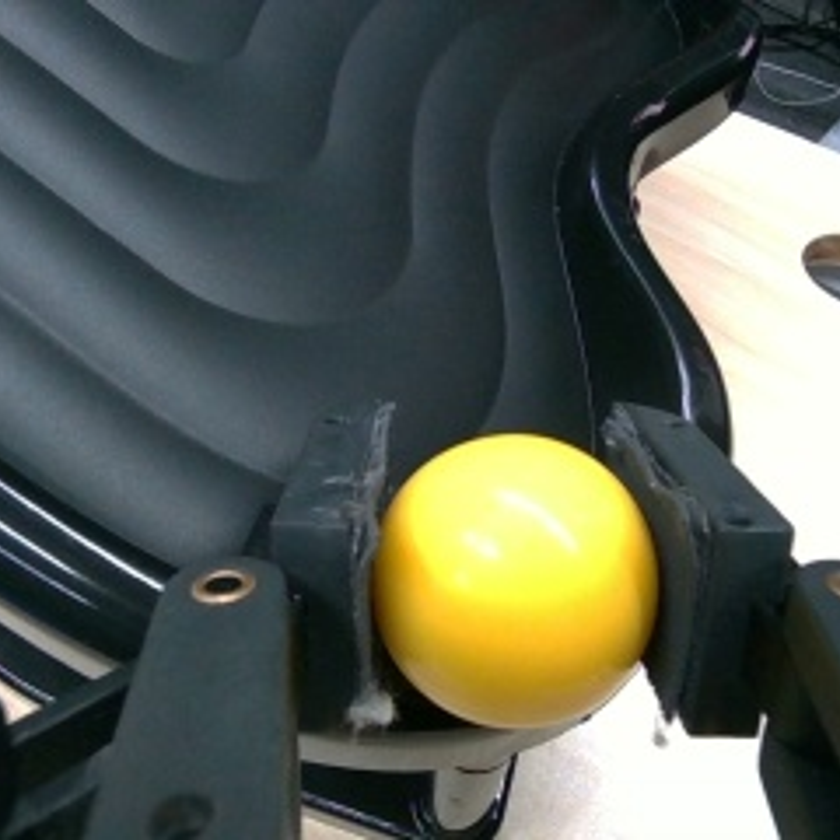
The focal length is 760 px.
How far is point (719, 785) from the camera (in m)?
0.20
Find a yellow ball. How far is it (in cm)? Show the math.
Pixel: (512, 568)
Endpoints: (514, 435), (514, 726)
Apparent size = 726 − 435 = 291 px
Physical size ≈ 3.2 cm
Distance from the camera = focal length × physical size / apparent size = 760 × 3.2 / 291 = 8.4 cm
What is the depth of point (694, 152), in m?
0.38
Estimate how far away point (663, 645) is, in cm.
8.3
